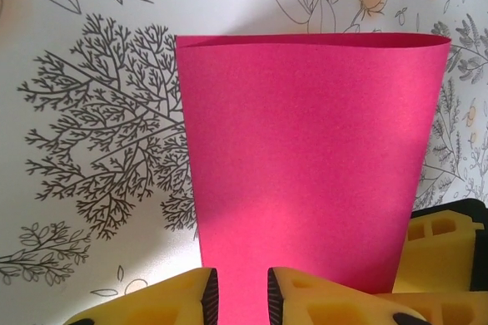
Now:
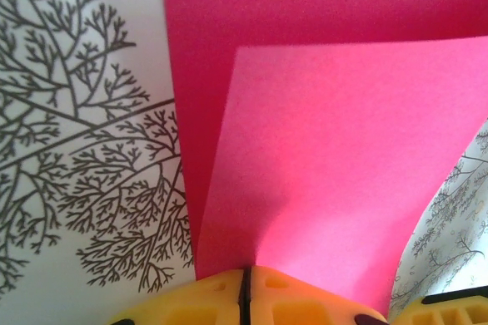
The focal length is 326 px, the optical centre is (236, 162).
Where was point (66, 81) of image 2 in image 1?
[165, 96]
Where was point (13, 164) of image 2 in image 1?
[135, 142]
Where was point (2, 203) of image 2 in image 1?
[127, 165]
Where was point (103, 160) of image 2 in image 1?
[180, 144]
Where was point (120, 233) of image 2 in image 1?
[185, 194]
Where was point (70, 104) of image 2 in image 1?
[166, 109]
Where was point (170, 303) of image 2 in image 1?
on the gripper
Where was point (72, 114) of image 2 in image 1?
[166, 115]
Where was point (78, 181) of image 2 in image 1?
[166, 156]
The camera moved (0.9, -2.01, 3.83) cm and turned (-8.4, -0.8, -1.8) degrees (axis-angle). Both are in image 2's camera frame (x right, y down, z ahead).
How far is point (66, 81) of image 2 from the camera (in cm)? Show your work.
Match in image 1: (165, 96)
Lens distortion: small
Without the rotation = (165, 96) rotated by (8.4, 0.8, 1.8) degrees = (170, 42)
Disparity in x = 170 - 66 = 104 px
Pixels from centre = 170 - 236 = -66 px
Depth = (focal length * move right - pixels from centre * move ahead) / disparity = (326 * 0.9 - (-66) * 3.83) / 104 = (293.4 - (-252.78)) / 104 = 546.18 / 104 = 5.3 cm
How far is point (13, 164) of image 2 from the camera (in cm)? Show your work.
Match in image 1: (135, 142)
Lens distortion: small
Without the rotation = (135, 142) rotated by (8.4, 0.8, 1.8) degrees = (139, 90)
Disparity in x = 139 - 13 = 126 px
Pixels from centre = 139 - 236 = -97 px
Depth = (focal length * move right - pixels from centre * move ahead) / disparity = (326 * 0.9 - (-97) * 3.83) / 126 = (293.4 - (-371.51)) / 126 = 664.91 / 126 = 5.3 cm
